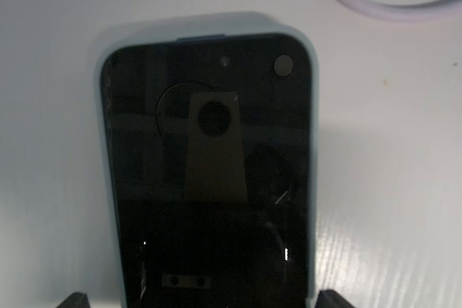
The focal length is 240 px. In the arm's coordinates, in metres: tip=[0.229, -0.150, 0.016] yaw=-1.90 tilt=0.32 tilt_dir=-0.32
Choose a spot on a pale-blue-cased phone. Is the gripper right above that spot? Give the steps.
Pale-blue-cased phone: pixel (209, 226)
Going straight down, the gripper lands at: (204, 288)
Offset right in the picture ≈ 0.003 m
Offset up in the picture ≈ 0.026 m
Picture right, in the arm's axes = (cos(yaw), sin(yaw)) = (cos(-1.90), sin(-1.90)) = (-0.323, -0.946)
Picture up, in the arm's axes = (-sin(yaw), cos(yaw)) = (0.946, -0.323)
Move = offset right · picture right + offset up · picture up = 0.003 · (-0.323, -0.946) + 0.026 · (0.946, -0.323) = (0.024, -0.011) m
Target = tip + move = (0.229, -0.150) + (0.024, -0.011) = (0.253, -0.161) m
Distance to move = √(0.024² + (-0.011)²) = 0.026 m
Lined up (within 0.02 m)? 0.026 ≥ 0.02, so no
